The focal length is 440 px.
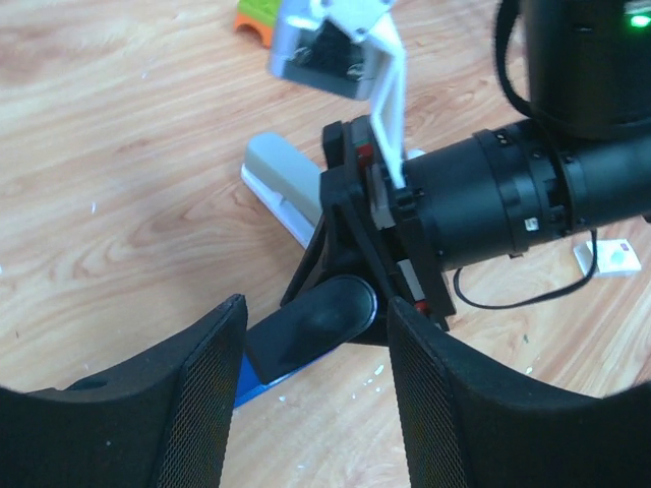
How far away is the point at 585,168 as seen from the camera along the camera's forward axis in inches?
6.64

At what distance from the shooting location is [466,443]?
69 millimetres

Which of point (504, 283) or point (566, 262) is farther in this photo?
point (566, 262)

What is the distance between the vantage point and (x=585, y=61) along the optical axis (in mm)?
133

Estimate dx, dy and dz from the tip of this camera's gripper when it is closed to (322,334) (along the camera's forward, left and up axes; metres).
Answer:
(0.043, -0.002, -0.020)

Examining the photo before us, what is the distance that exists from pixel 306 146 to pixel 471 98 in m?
0.213

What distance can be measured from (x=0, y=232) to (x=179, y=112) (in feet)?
0.495

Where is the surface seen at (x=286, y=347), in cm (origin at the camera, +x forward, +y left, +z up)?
(19.3, 1.7, -4.5)

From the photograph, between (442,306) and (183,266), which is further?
(183,266)

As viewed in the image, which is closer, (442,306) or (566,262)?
(442,306)

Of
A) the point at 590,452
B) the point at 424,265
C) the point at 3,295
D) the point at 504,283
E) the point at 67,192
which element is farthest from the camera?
the point at 504,283

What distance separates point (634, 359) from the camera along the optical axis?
0.376 metres

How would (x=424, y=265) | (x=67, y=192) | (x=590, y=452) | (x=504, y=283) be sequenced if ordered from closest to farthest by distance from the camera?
(x=590, y=452)
(x=424, y=265)
(x=67, y=192)
(x=504, y=283)

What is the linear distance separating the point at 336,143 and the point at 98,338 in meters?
0.177

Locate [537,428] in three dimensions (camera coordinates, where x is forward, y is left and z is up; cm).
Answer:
(4.8, -2.3, -2.0)

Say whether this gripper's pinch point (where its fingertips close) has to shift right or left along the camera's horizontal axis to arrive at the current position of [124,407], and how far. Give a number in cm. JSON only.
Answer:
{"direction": "left", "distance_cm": 2.3}

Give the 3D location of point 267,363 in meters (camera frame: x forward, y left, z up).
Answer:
(0.193, 0.026, -0.053)

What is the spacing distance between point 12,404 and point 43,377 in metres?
0.238

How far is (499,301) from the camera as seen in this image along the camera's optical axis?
35.9cm

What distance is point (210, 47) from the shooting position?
1.256ft

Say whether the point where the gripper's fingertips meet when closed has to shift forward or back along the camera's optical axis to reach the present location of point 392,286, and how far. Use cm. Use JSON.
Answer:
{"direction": "forward", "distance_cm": 4.6}

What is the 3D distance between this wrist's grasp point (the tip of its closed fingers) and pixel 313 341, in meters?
0.048

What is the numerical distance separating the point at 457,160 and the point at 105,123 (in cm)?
25.8

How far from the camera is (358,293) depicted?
0.196 meters

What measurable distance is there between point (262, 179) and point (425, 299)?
159 millimetres

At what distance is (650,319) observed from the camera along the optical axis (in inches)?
15.93

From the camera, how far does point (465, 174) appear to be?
0.595 ft
